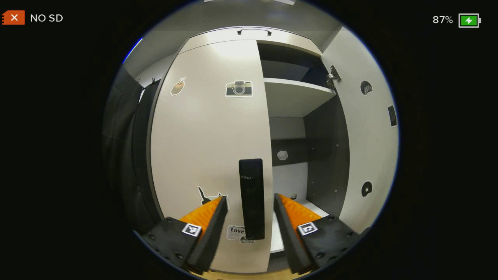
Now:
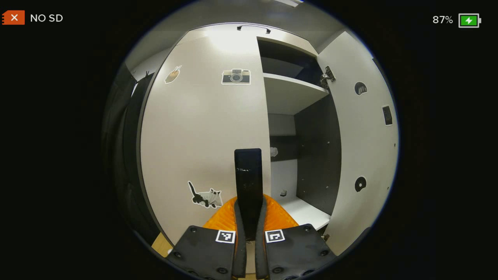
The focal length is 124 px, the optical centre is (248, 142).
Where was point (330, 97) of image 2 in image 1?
[337, 97]
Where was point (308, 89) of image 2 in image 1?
[314, 91]
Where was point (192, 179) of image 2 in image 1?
[201, 185]
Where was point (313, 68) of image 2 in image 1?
[318, 68]
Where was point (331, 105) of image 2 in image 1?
[338, 106]
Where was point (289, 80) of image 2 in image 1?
[292, 83]
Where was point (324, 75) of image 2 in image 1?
[330, 75]
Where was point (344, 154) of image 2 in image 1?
[352, 158]
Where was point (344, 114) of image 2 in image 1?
[351, 116]
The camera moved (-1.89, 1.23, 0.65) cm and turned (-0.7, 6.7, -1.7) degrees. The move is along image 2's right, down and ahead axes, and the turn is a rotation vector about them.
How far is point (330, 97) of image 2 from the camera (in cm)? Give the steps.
In image 1: (337, 97)
Lens distortion: too large to triangulate
Depth by eye ≈ 29.3 cm
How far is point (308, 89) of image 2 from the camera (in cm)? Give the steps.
In image 1: (314, 91)
Lens distortion: too large to triangulate
Depth by eye ≈ 29.9 cm
